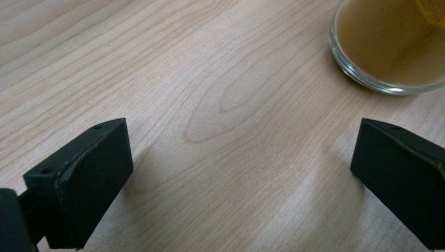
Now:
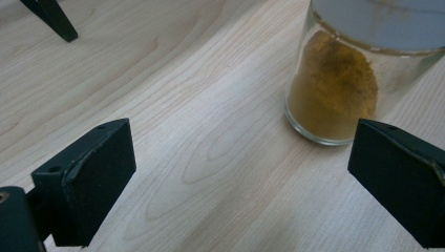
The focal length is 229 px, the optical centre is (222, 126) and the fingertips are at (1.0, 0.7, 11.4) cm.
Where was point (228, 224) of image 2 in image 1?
[251, 200]
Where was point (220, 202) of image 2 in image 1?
[240, 169]
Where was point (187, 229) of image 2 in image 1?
[194, 206]
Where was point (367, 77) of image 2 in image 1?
out of view
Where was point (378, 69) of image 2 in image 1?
out of view
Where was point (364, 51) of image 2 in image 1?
out of view
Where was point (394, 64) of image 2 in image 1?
out of view
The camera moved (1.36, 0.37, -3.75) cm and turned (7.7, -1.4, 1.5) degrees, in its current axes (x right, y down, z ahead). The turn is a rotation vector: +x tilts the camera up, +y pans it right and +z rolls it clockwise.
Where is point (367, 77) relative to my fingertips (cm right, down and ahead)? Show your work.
Match in image 1: out of view, so can't triangulate
Estimated depth ≈ 13.8 cm
Right of the camera ≈ 8.9 cm
Down from the camera ≈ -3.0 cm
Offset = (right, down, depth) - fingertips = (8.9, -3.0, 13.8) - (1.0, 0.7, 11.4) = (7.9, -3.7, 2.4) cm
Between the fingers? no
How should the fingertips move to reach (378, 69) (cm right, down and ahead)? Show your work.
Match in image 1: out of view, so can't triangulate
Estimated depth ≈ 13.2 cm
Right of the camera = (x - centre x) × depth / focal length = (378 - 222) × 13.2 / 229 = 9.0 cm
Down from the camera = (y - centre y) × depth / focal length = (69 - 126) × 13.2 / 229 = -3.3 cm
Offset = (right, down, depth) - fingertips = (9.0, -3.3, 13.2) - (1.0, 0.7, 11.4) = (8.0, -4.0, 1.8) cm
Between the fingers? no
